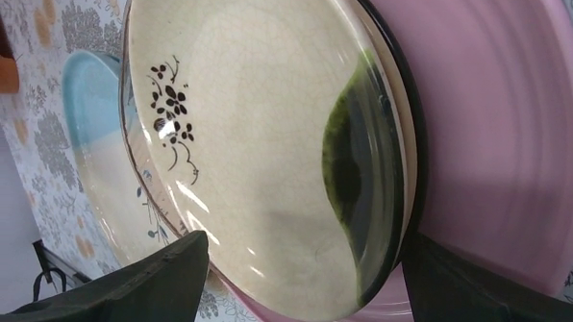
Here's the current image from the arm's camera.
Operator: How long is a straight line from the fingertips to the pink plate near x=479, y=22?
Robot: 94 millimeters
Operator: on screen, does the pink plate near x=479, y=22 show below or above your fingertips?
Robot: above
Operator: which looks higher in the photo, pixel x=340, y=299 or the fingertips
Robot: the fingertips
